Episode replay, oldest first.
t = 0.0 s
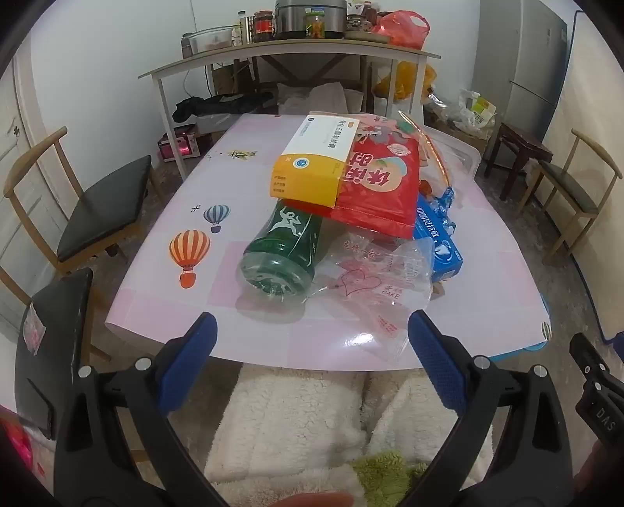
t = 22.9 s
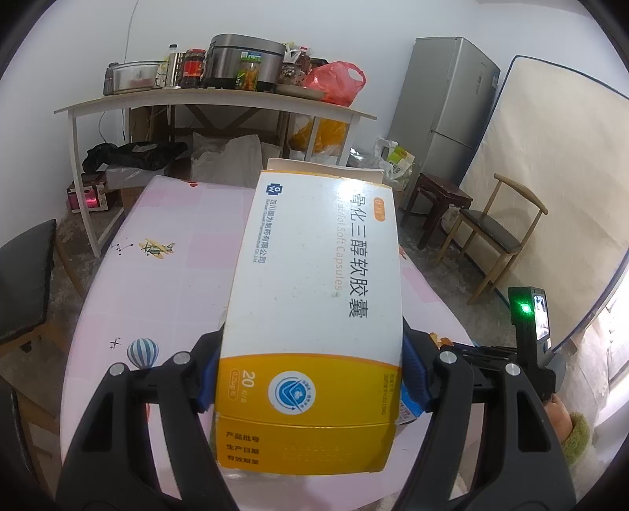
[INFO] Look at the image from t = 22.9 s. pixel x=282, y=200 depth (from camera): 4.4 inches.
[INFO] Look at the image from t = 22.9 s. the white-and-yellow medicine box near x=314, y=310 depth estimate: 3.6 inches.
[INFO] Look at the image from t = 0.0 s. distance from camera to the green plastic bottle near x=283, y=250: 8.2 inches.
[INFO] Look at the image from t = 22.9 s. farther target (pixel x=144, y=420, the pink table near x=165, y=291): The pink table near x=165, y=291.
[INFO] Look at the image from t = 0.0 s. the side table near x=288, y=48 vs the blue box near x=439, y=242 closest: The blue box.
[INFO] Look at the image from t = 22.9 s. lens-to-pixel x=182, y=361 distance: 2.7 inches.
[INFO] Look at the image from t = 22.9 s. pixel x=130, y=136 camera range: 41.5 inches.
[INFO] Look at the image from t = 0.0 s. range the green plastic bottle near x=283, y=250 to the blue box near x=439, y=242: 6.2 inches.
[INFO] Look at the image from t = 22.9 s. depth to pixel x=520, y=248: 41.3 inches.
